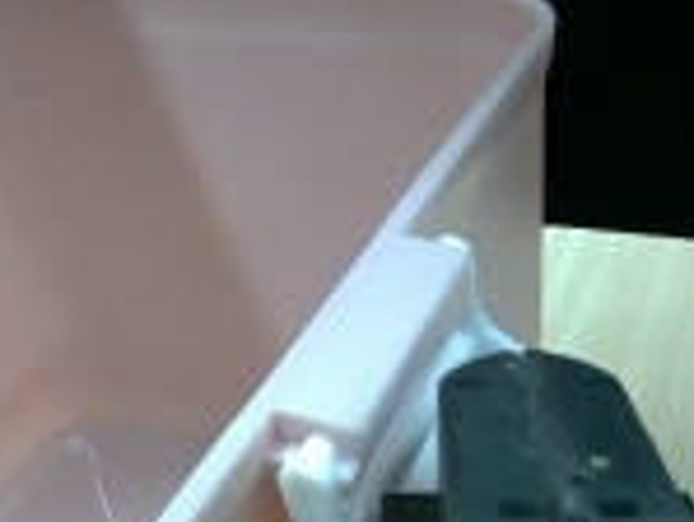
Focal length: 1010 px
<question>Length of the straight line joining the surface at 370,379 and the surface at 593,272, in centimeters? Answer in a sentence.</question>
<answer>The direct distance between the surface at 370,379 and the surface at 593,272 works out to 26.5 centimeters.</answer>
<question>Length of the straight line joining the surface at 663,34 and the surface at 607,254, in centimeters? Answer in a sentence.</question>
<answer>The direct distance between the surface at 663,34 and the surface at 607,254 works out to 48.7 centimeters.</answer>
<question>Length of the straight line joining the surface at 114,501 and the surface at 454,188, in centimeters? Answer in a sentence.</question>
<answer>The direct distance between the surface at 114,501 and the surface at 454,188 works out to 18.1 centimeters.</answer>
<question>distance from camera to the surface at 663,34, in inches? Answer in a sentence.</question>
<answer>The distance from the camera to the surface at 663,34 is 30.3 inches.</answer>
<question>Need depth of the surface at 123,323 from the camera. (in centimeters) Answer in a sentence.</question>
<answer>The surface at 123,323 appears at a camera distance of 27.5 centimeters.</answer>
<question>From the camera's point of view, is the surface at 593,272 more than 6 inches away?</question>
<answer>Yep</answer>
